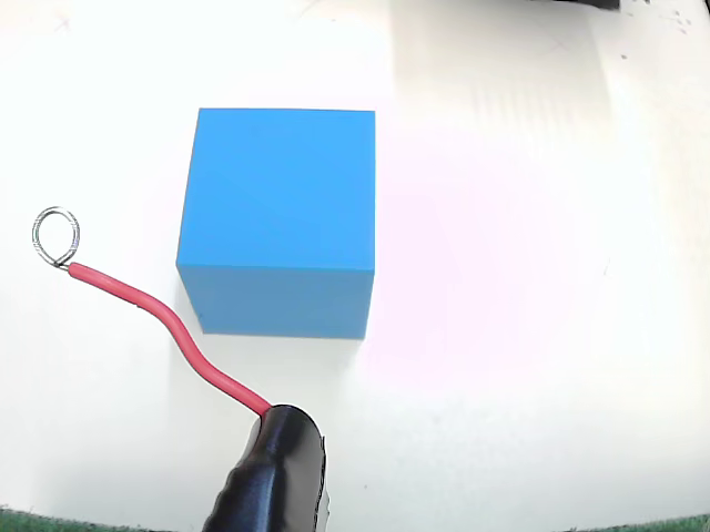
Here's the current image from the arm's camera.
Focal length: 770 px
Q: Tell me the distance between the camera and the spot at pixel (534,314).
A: Estimated at 26.2 centimeters.
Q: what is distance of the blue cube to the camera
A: It's roughly 20.6 centimeters from the lens.
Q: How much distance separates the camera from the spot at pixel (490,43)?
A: I'd say 31.7 centimeters.
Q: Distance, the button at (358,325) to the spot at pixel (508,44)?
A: I can't spot any button.
